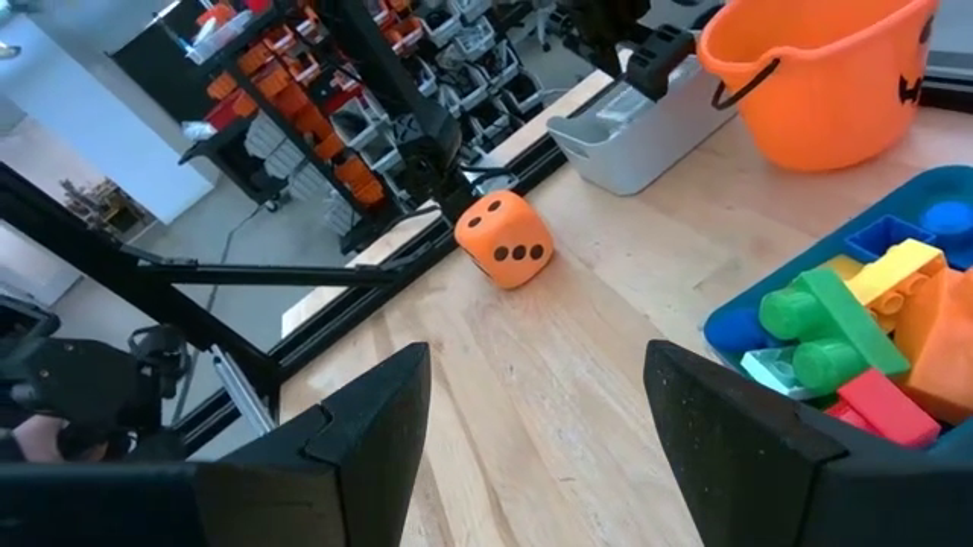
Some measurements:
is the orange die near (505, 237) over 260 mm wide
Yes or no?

no

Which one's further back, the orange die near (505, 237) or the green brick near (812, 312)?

the orange die

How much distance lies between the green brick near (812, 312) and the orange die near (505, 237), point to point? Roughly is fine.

31 cm

